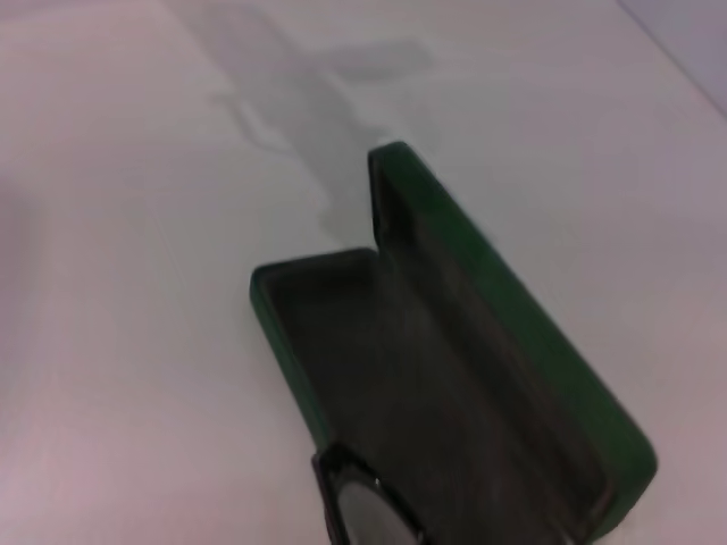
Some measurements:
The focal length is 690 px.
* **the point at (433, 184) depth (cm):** 26.4
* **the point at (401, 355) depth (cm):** 29.2
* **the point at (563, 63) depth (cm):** 51.8
